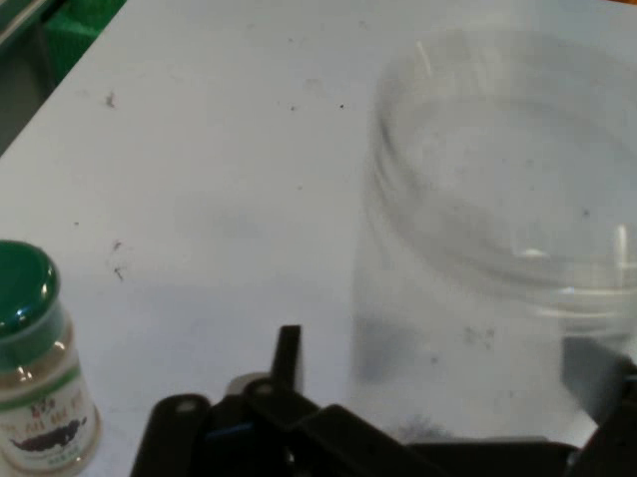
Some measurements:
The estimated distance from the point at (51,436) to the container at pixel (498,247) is 25.2 cm.
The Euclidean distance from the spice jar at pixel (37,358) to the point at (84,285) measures 12.3 cm.
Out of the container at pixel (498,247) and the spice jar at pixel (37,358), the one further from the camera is the container.
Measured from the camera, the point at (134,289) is 30.9 cm away.
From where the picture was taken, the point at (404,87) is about 46.2 cm away.
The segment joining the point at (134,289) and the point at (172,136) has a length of 12.8 cm.
